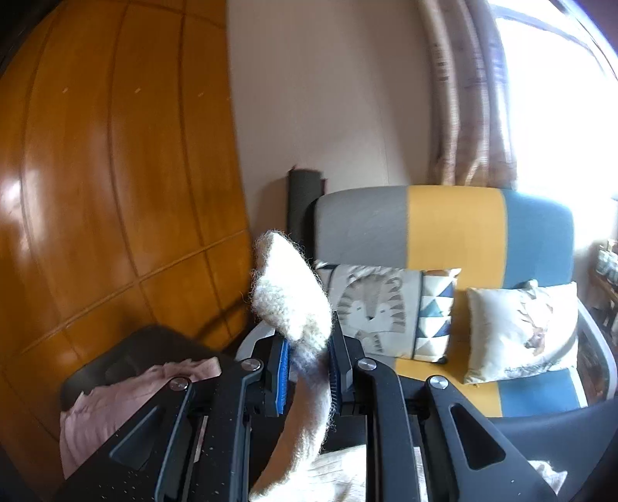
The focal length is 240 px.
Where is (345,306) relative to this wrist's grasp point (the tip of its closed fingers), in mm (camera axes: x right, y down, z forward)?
(139, 131, 678)

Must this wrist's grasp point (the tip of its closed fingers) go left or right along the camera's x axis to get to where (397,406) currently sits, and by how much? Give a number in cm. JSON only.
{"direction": "right", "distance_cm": 2.3}

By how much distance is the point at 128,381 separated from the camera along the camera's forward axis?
412 mm

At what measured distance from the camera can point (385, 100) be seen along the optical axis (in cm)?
85.8

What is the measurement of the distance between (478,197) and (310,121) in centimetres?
84.1

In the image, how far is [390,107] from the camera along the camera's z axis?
0.861 m

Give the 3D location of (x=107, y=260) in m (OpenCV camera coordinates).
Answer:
(-0.741, 0.010, 0.663)

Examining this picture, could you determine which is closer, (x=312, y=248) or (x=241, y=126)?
(x=312, y=248)

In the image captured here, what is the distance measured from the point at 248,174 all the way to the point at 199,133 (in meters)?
0.394

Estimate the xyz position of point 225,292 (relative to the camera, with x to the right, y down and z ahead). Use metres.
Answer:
(-0.436, 0.189, 1.250)

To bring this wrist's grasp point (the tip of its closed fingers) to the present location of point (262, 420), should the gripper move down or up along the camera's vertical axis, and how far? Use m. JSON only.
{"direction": "down", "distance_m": 0.291}

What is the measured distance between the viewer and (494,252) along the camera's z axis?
0.628 meters

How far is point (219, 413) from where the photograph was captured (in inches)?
1.91

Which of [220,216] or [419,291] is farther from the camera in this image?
[220,216]

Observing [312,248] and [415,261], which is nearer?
[415,261]

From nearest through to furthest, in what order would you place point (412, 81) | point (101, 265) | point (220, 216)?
point (101, 265) → point (412, 81) → point (220, 216)

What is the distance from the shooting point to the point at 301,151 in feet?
3.673

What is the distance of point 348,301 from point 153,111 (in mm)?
1162

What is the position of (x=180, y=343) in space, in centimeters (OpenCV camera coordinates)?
(-42.2, 28.9, 69.4)

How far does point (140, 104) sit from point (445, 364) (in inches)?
62.29

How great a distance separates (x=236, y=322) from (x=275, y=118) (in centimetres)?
116.7

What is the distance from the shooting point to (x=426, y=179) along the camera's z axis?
91.0cm

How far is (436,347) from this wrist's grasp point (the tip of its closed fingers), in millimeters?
727

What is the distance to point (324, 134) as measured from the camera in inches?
41.02

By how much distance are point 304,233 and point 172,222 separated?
0.603 metres

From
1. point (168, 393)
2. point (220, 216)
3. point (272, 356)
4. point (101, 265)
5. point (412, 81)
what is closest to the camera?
point (168, 393)

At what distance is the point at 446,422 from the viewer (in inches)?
1.61
